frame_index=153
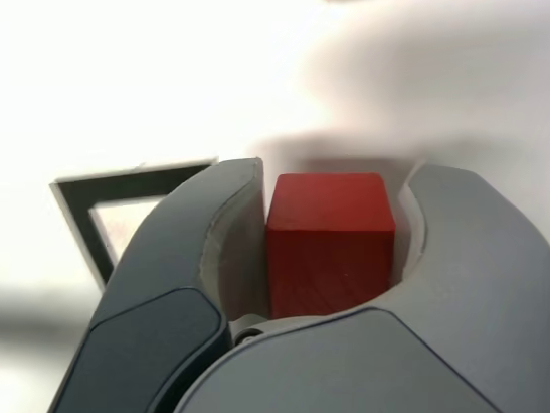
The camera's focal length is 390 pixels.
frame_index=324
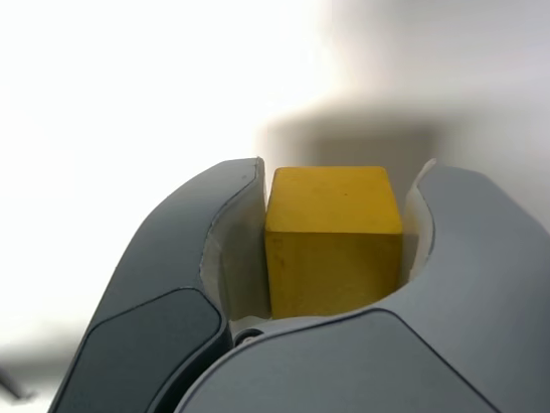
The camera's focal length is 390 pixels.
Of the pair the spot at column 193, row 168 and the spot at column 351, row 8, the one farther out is the spot at column 193, row 168.
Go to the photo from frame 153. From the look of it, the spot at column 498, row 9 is one hundred fifty-one millimetres from the camera.
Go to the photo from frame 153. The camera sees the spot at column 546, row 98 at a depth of one hundred sixty-five millimetres.
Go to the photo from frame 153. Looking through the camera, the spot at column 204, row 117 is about one hundred eighty-seven millimetres away.
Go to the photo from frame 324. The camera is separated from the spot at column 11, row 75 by one hundred ninety-one millimetres.
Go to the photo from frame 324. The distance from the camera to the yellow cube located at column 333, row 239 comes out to one hundred seven millimetres.
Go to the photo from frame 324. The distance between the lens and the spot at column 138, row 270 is seventy-nine millimetres.
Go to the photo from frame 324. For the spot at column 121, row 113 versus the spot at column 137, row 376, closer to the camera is the spot at column 137, row 376.
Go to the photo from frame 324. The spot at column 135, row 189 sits two hundred twenty-two millimetres from the camera.
